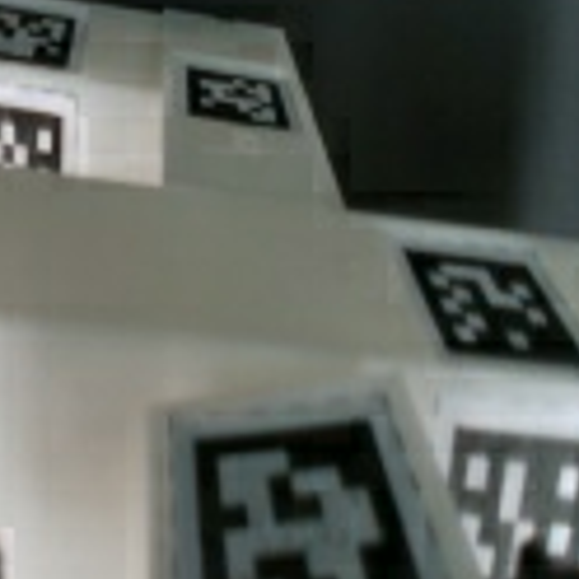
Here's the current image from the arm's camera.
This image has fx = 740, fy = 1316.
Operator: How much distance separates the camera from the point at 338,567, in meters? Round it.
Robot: That's 0.07 meters.
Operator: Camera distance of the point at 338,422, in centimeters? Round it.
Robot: Close to 8 centimeters.
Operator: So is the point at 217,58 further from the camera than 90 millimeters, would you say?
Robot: yep
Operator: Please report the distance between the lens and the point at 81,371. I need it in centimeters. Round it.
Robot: Close to 9 centimeters.
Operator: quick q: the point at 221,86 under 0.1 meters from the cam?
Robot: nope
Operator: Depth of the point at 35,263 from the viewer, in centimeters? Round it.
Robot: Its depth is about 9 centimeters.
